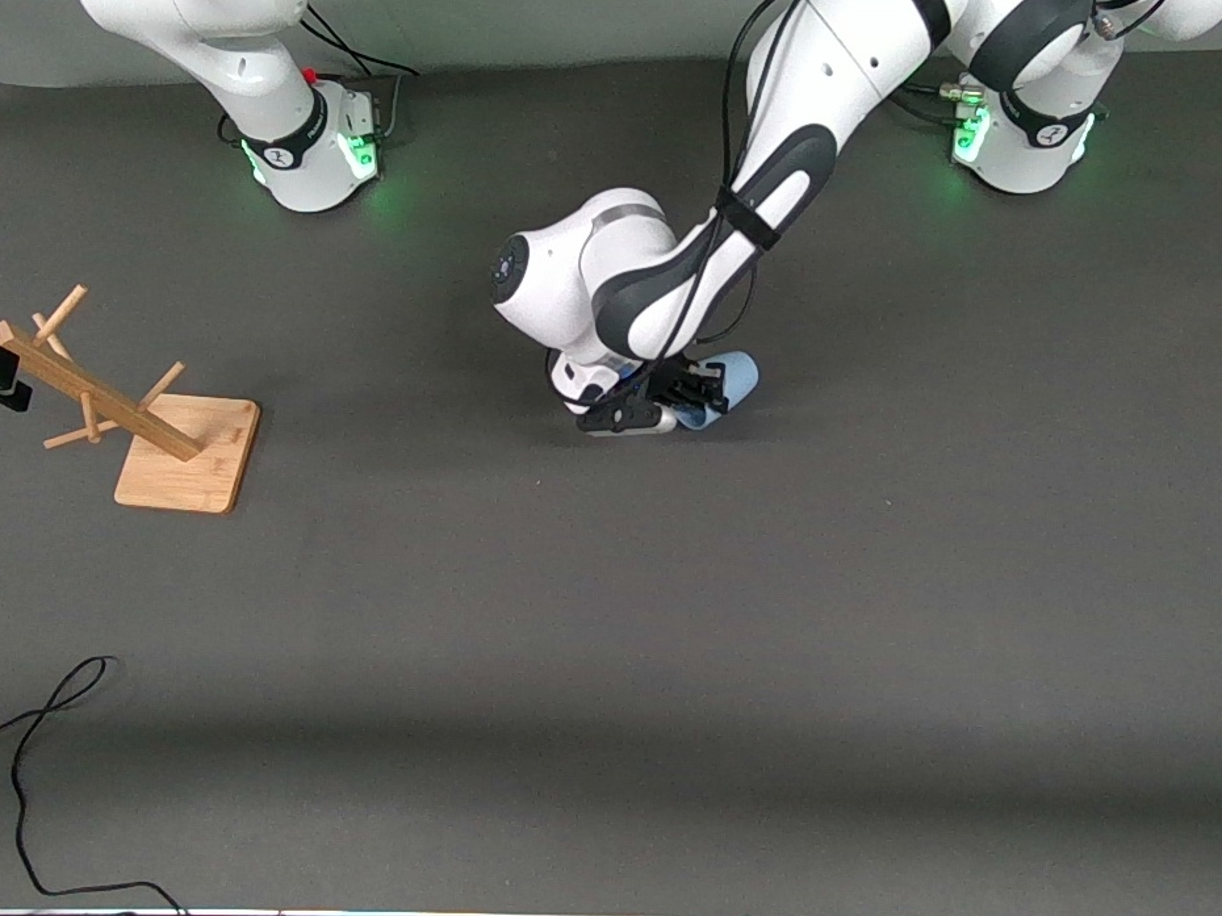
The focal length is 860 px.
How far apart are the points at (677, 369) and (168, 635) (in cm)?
70.4
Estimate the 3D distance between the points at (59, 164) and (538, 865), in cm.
125.3
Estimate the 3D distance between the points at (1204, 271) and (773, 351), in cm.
60.1
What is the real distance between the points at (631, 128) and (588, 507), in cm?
59.3
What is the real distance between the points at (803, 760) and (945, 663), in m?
0.20
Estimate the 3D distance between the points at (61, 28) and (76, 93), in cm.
10.4
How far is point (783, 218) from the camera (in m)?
0.72
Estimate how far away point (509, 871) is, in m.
0.95
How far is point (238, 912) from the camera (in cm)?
94.6
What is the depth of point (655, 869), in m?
0.94
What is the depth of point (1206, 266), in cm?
117.4
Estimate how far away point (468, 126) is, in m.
1.31
